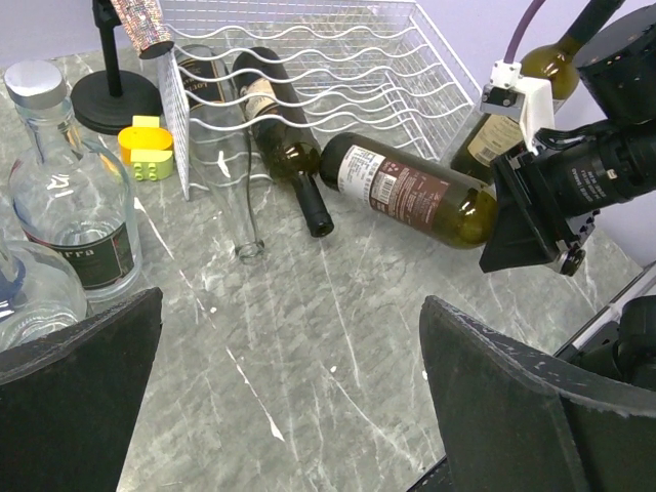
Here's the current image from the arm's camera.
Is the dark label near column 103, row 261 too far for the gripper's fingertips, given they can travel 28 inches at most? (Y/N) N
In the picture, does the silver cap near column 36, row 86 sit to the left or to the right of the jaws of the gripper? left
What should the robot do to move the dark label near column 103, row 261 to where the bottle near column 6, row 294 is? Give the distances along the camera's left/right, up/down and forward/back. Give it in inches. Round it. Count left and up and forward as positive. (+0, -1, -4)
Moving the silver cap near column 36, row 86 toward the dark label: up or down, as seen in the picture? down
